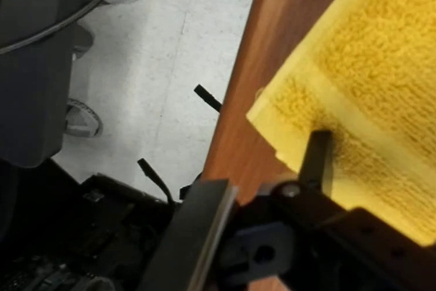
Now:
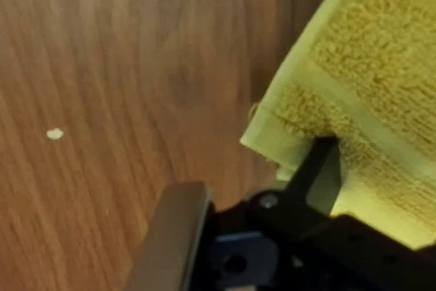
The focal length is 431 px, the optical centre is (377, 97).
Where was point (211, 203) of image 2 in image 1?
on the gripper
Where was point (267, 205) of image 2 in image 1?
on the gripper
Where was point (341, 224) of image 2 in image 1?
on the gripper
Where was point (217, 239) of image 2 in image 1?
on the gripper
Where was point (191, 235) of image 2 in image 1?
on the gripper
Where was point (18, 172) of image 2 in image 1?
hidden
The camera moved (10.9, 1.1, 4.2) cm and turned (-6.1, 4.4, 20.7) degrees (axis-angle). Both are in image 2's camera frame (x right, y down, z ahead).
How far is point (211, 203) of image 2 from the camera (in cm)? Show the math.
Match in image 1: it moves with the camera, so can't triangulate
Estimated depth ~ 10.7 cm
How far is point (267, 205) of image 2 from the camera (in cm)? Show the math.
Match in image 1: it moves with the camera, so can't triangulate
Estimated depth ~ 11.1 cm
